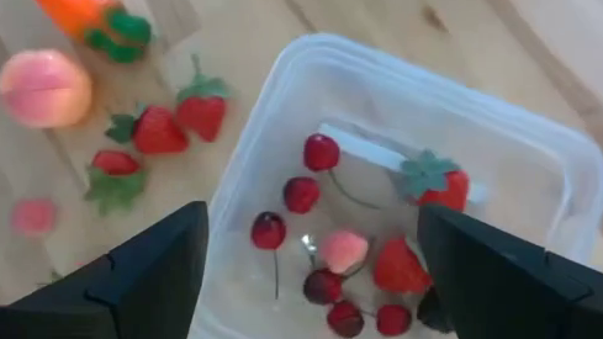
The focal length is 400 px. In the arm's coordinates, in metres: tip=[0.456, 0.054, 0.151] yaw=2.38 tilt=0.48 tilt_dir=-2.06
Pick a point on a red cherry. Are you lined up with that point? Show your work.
Red cherry: pixel (322, 151)
Where the gripper would land: (337, 204)
Offset right in the picture ≈ -0.009 m
Offset up in the picture ≈ 0.034 m
Picture right, in the arm's axes = (cos(yaw), sin(yaw)) = (cos(2.38), sin(2.38)) = (-0.724, 0.690)
Picture up, in the arm's axes = (-sin(yaw), cos(yaw)) = (-0.690, -0.724)
Move = offset right × picture right + offset up × picture up = -0.009 × (-0.724, 0.690) + 0.034 × (-0.690, -0.724) = (-0.017, -0.031) m
Target = tip + move = (0.456, 0.054) + (-0.017, -0.031) = (0.439, 0.023) m
Distance to move = √((-0.017)² + (-0.031)²) = 0.035 m
Lined up (within 0.02 m)? 0.035 ≥ 0.02, so no
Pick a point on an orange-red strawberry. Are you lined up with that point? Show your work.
Orange-red strawberry: pixel (402, 276)
Where the gripper would land: (337, 204)
Offset right in the picture ≈ 0.038 m
Offset up in the picture ≈ -0.043 m
Picture right, in the arm's axes = (cos(yaw), sin(yaw)) = (cos(2.38), sin(2.38)) = (-0.724, 0.690)
Picture up, in the arm's axes = (-sin(yaw), cos(yaw)) = (-0.690, -0.724)
Move = offset right × picture right + offset up × picture up = 0.038 × (-0.724, 0.690) + (-0.043) × (-0.690, -0.724) = (0.002, 0.057) m
Target = tip + move = (0.456, 0.054) + (0.002, 0.057) = (0.458, 0.111) m
Distance to move = √(0.002² + 0.057²) = 0.057 m
Lined up (within 0.02 m)? 0.057 ≥ 0.02, so no
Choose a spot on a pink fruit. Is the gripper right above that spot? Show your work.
Pink fruit: pixel (344, 245)
Where the gripper would land: (337, 204)
Offset right in the picture ≈ 0.004 m
Offset up in the picture ≈ -0.024 m
Picture right, in the arm's axes = (cos(yaw), sin(yaw)) = (cos(2.38), sin(2.38)) = (-0.724, 0.690)
Picture up, in the arm's axes = (-sin(yaw), cos(yaw)) = (-0.690, -0.724)
Move = offset right × picture right + offset up × picture up = 0.004 × (-0.724, 0.690) + (-0.024) × (-0.690, -0.724) = (0.014, 0.020) m
Target = tip + move = (0.456, 0.054) + (0.014, 0.020) = (0.470, 0.074) m
Distance to move = √(0.014² + 0.020²) = 0.024 m
Lined up (within 0.02 m)? 0.024 ≥ 0.02, so no
